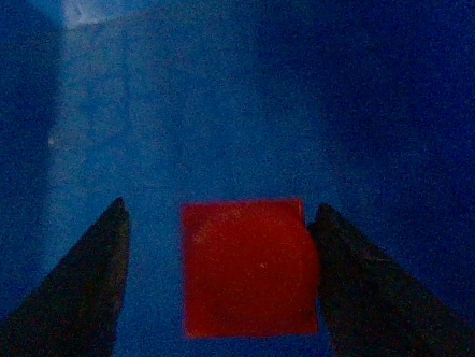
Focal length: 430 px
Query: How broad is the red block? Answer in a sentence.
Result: I'd estimate 0.028 m.
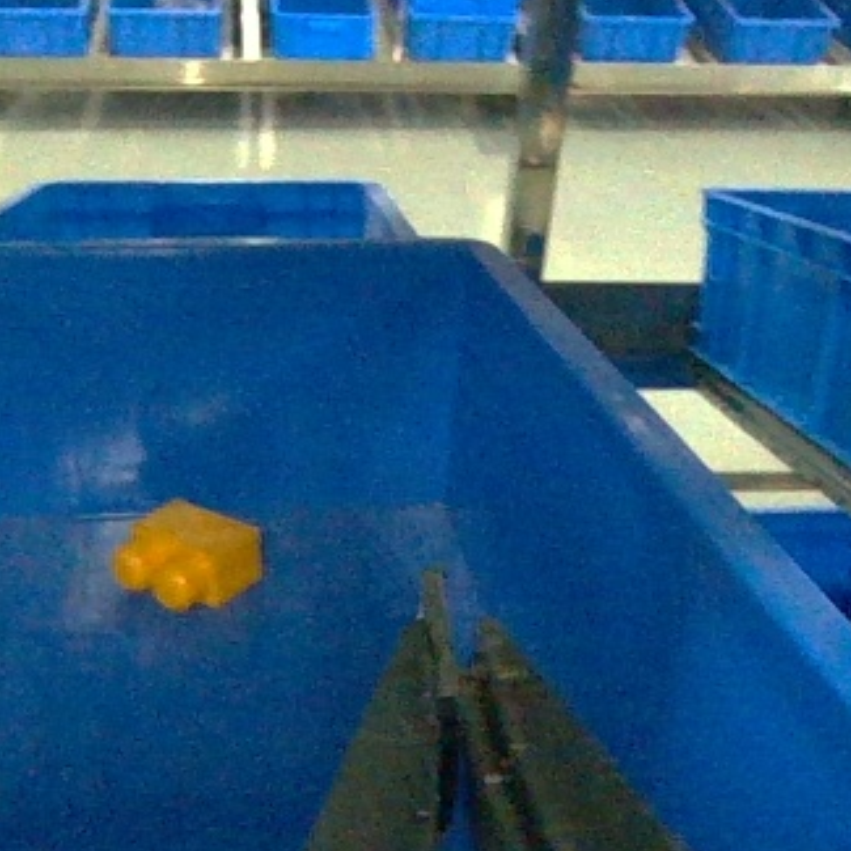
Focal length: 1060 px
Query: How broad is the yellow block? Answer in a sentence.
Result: I'd estimate 0.072 m.
